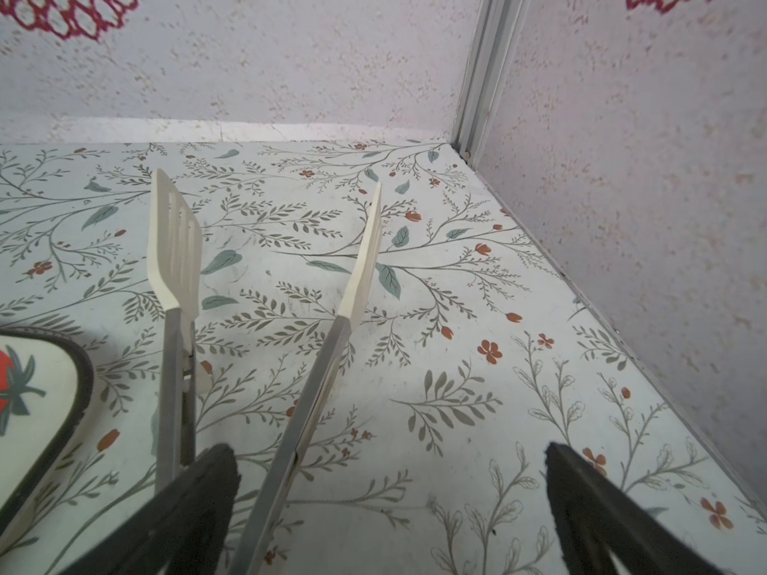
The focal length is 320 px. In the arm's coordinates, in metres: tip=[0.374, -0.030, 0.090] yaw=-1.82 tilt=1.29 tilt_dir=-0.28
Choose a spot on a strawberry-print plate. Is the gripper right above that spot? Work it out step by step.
Strawberry-print plate: at (14, 382)
Going straight down, the gripper lands at: (375, 529)
Error right in the picture ≈ -0.191 m
Error up in the picture ≈ 0.056 m
Picture right, in the arm's axes = (cos(yaw), sin(yaw)) = (cos(-1.82), sin(-1.82)) = (-0.247, -0.969)
Picture up, in the arm's axes = (-sin(yaw), cos(yaw)) = (0.969, -0.247)
Move = error right * picture right + error up * picture up = -0.191 * (-0.247, -0.969) + 0.056 * (0.969, -0.247) = (0.101, 0.171) m
Target = tip + move = (0.374, -0.030) + (0.101, 0.171) = (0.475, 0.141) m
Length of the move = sqrt(0.101^2 + 0.171^2) = 0.199 m
Lined up (within 0.02 m)? 0.199 >= 0.02, so no
